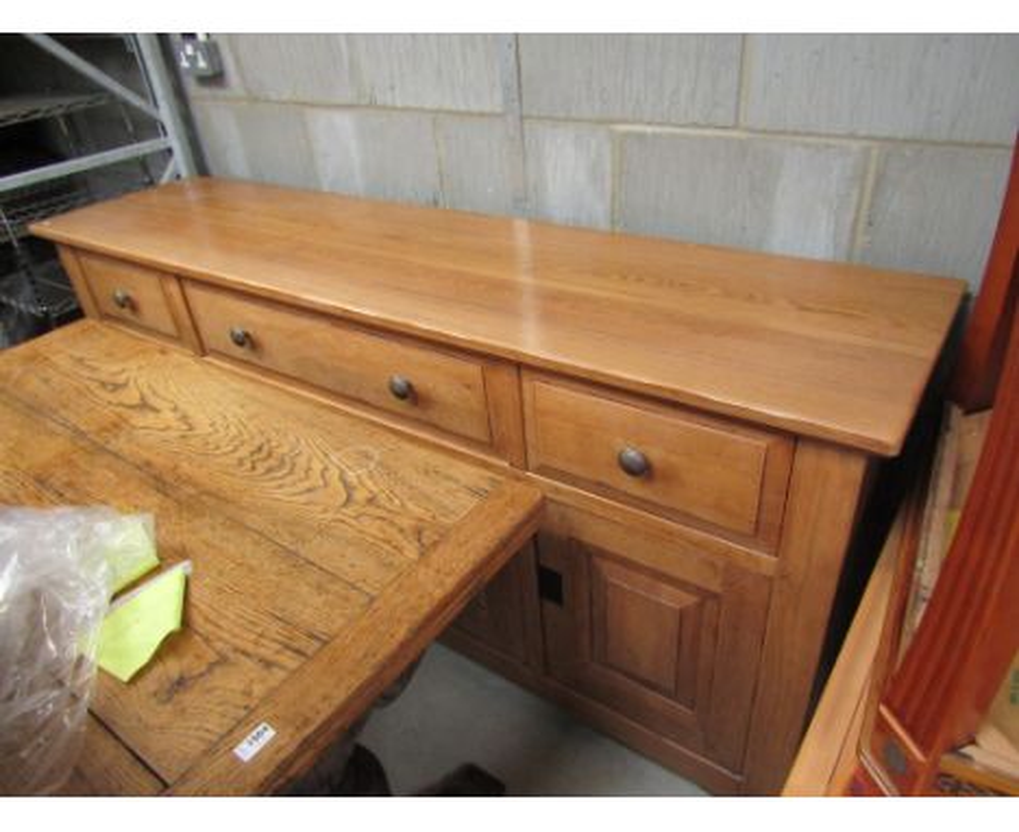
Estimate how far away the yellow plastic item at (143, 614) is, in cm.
75.8
